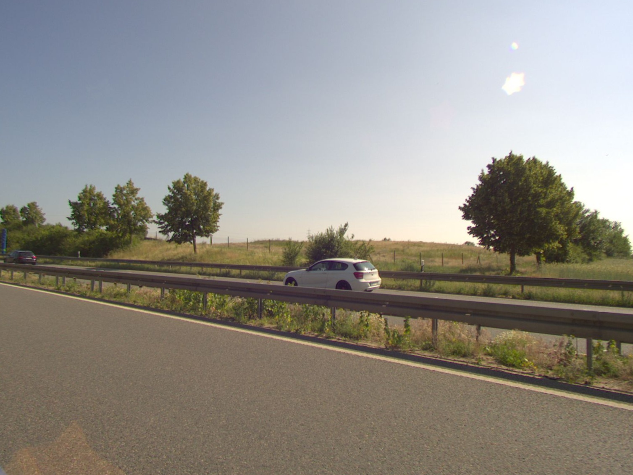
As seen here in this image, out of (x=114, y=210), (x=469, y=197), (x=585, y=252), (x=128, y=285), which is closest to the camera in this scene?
(x=128, y=285)

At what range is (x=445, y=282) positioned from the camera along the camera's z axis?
18.3 metres

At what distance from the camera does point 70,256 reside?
48765mm

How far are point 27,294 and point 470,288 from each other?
16.2 meters

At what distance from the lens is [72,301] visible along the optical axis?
11.5 m

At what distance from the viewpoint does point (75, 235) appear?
59.3 meters

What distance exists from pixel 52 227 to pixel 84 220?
18.1 m

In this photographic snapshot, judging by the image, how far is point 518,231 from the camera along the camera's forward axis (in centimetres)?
2569

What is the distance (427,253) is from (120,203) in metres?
46.3

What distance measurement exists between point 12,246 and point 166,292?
7049 cm

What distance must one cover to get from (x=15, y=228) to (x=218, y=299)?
87.0m

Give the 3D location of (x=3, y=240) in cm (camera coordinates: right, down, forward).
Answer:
(-5138, 47, 6696)

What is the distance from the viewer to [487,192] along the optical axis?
26.4 m

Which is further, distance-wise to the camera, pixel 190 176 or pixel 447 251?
pixel 447 251

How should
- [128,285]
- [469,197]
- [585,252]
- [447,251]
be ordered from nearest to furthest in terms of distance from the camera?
[128,285] < [469,197] < [585,252] < [447,251]

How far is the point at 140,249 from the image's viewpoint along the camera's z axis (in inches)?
1862

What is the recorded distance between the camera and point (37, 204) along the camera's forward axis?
255 feet

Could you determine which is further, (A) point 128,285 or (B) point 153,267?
(B) point 153,267

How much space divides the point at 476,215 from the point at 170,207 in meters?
24.7

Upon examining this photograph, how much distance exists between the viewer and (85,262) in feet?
130

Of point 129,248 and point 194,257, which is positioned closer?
point 194,257

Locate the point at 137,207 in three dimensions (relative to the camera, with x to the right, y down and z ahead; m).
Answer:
(-20.58, -3.28, 47.52)

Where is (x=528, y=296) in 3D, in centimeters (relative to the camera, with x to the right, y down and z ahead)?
(752, 204, 1516)
